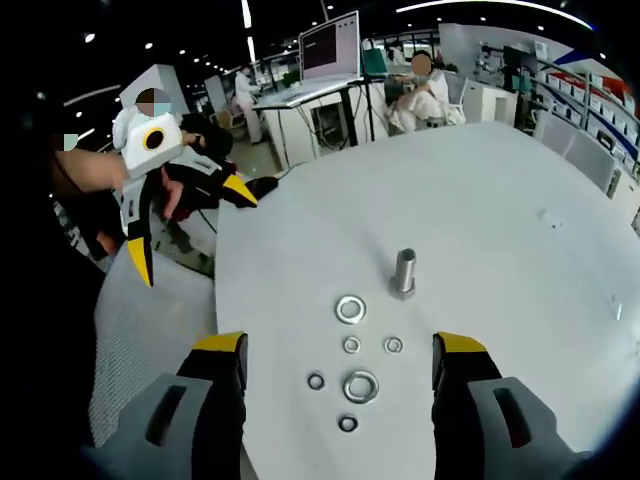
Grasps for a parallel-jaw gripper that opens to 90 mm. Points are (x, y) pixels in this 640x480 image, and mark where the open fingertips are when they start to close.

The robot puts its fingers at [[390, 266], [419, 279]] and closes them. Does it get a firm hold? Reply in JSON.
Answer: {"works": true}

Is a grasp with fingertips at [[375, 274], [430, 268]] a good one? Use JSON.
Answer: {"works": true}

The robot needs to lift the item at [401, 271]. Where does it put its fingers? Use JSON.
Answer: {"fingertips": [[385, 271], [422, 278]]}

